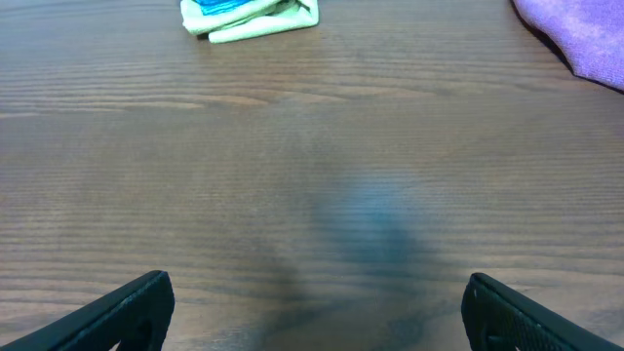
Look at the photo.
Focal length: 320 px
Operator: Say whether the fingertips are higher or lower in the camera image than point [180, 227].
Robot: Lower.
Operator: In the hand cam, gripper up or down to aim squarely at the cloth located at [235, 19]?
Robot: Up.
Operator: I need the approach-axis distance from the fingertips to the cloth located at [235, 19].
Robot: 319 mm.
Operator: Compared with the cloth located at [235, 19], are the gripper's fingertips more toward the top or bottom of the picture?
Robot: Bottom.
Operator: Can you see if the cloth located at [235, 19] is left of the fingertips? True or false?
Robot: True.
